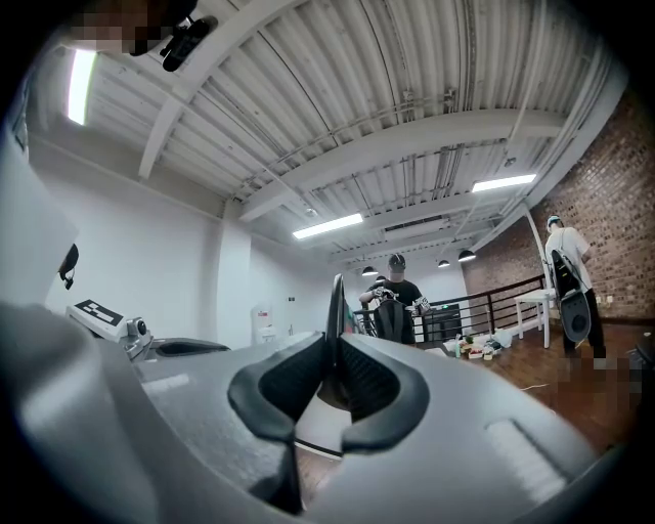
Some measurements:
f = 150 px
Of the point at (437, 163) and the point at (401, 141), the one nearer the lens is the point at (401, 141).
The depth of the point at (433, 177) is 7 ft.
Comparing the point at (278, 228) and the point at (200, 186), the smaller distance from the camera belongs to the point at (200, 186).
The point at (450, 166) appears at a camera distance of 6 ft.
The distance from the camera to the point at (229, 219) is 7 ft.
